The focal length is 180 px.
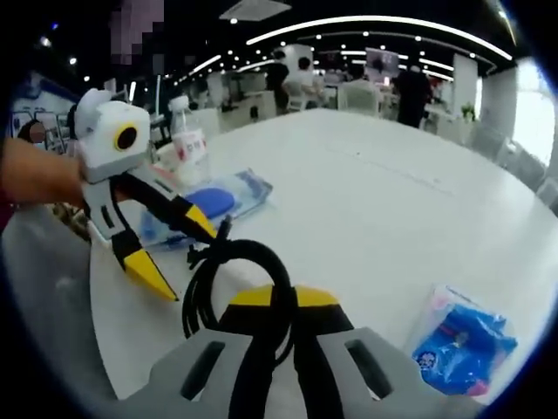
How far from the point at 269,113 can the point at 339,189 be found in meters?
4.536

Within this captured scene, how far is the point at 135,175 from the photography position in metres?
0.146

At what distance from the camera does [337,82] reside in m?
2.835

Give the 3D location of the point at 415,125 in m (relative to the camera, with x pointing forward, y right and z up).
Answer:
(1.891, 1.825, 1.108)

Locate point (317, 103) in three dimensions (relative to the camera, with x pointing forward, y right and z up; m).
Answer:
(2.903, 0.621, 1.820)

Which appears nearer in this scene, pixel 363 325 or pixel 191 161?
pixel 363 325

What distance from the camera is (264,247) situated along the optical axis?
0.473 feet

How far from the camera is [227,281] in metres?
0.175

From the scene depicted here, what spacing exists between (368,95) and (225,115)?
4019 mm

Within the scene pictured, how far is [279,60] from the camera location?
273.8cm

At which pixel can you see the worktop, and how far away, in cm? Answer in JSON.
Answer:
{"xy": [391, 183], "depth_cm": 29.7}

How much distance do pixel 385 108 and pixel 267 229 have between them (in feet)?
10.006

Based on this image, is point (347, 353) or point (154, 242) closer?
point (347, 353)

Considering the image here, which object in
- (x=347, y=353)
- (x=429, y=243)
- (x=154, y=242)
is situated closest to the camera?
(x=347, y=353)

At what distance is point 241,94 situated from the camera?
14.886ft

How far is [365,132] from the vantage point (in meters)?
0.571

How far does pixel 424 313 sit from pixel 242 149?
513mm

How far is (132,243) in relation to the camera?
0.352 ft
